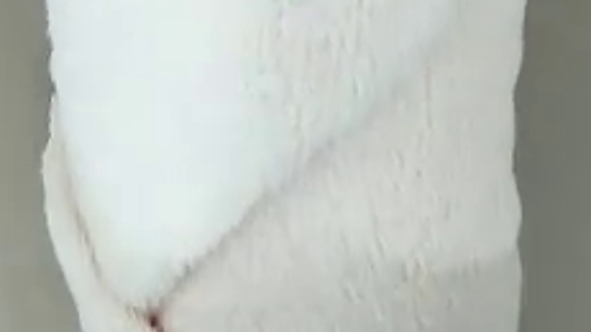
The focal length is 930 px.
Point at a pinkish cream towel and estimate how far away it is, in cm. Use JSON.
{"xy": [287, 77], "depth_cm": 11.4}
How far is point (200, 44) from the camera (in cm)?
11.3
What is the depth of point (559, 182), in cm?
19.0
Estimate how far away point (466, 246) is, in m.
0.129
